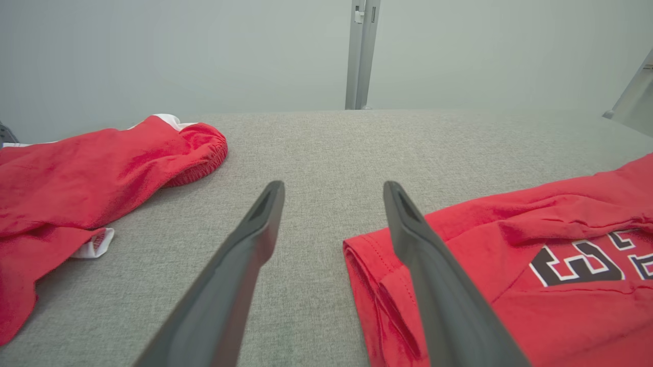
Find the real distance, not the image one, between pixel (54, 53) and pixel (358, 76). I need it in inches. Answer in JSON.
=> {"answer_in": 31}
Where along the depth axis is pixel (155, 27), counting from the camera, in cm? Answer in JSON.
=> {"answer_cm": 57}
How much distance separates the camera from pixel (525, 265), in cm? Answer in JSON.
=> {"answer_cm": 19}
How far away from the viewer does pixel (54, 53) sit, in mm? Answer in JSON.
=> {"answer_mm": 570}
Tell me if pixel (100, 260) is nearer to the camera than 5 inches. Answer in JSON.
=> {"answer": false}
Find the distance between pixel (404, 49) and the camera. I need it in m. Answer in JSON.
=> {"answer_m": 0.68}
